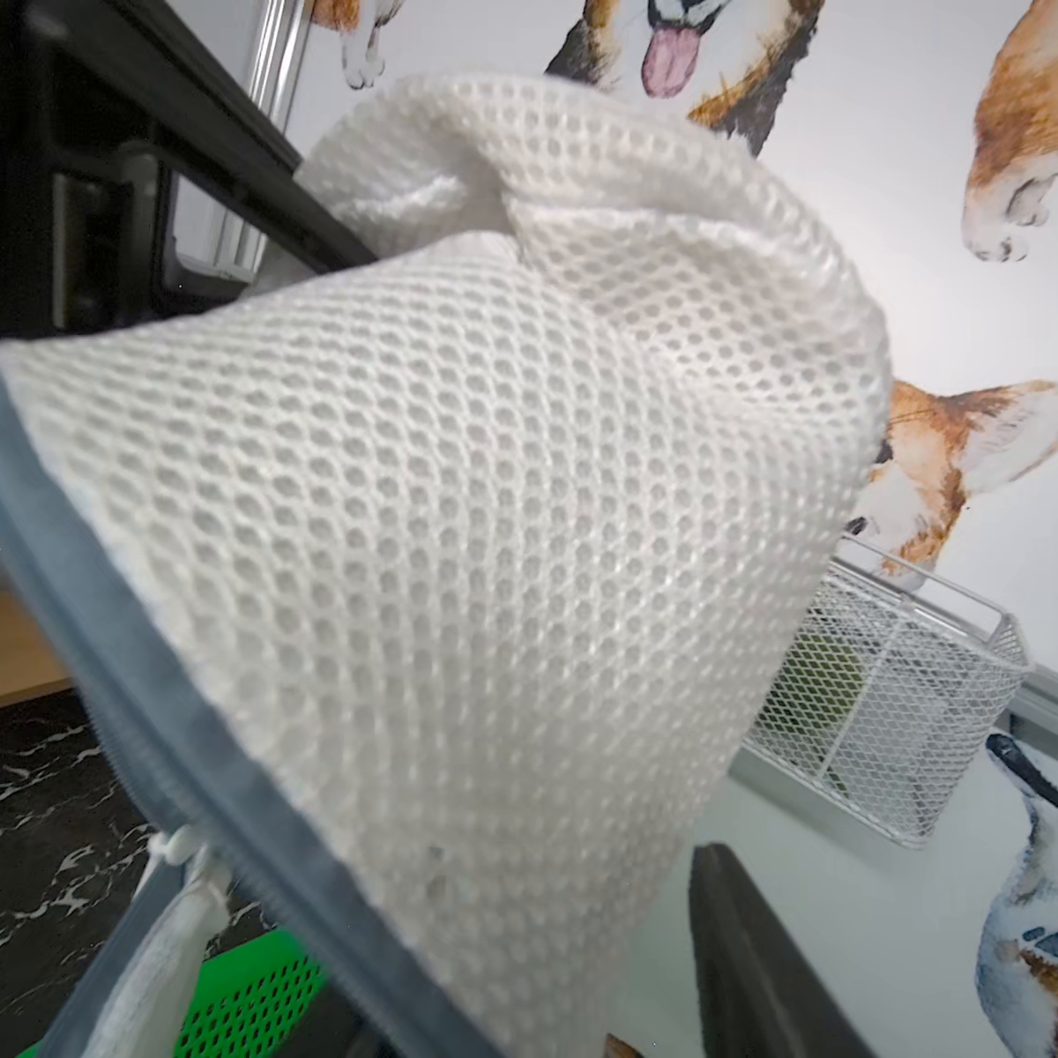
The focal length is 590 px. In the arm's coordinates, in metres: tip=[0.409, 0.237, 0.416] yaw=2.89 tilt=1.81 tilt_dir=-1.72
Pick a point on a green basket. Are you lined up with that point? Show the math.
Green basket: at (257, 986)
Spot straight below the gripper: (580, 874)
Error right in the picture ≈ -0.088 m
Error up in the picture ≈ 0.227 m, ignoring height (the point only appears below the landing spot because of the viewpoint)
Picture right, in the arm's axes = (cos(yaw), sin(yaw)) = (cos(2.89), sin(2.89)) = (-0.969, 0.249)
Picture up, in the arm's axes = (-sin(yaw), cos(yaw)) = (-0.249, -0.969)
Move = error right * picture right + error up * picture up = -0.088 * (-0.969, 0.249) + 0.227 * (-0.249, -0.969) = (0.029, -0.242) m
New position = tip + move = (0.409, 0.237) + (0.029, -0.242) = (0.438, -0.005) m
Length of the move = sqrt(0.029^2 + (-0.242)^2) = 0.244 m
Lined up (within 0.02 m)? 0.244 >= 0.02, so no
